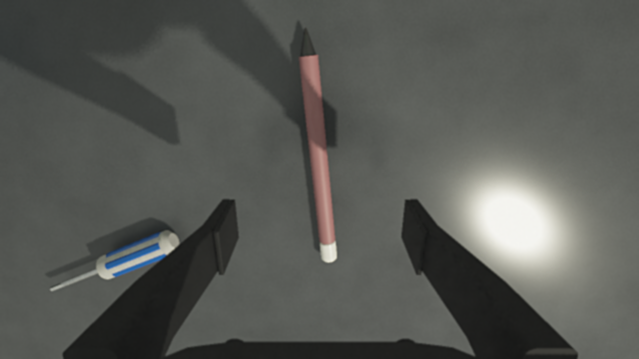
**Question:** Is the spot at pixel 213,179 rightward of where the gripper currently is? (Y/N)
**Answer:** N.

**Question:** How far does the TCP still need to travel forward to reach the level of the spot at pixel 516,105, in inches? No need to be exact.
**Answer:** Around 2 in.

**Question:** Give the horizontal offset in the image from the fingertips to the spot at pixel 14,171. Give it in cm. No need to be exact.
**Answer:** 18 cm to the left.

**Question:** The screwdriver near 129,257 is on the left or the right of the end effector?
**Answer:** Left.

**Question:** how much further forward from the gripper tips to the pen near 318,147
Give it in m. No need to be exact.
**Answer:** Around 0.04 m.

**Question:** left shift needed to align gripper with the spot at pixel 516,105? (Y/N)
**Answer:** N.

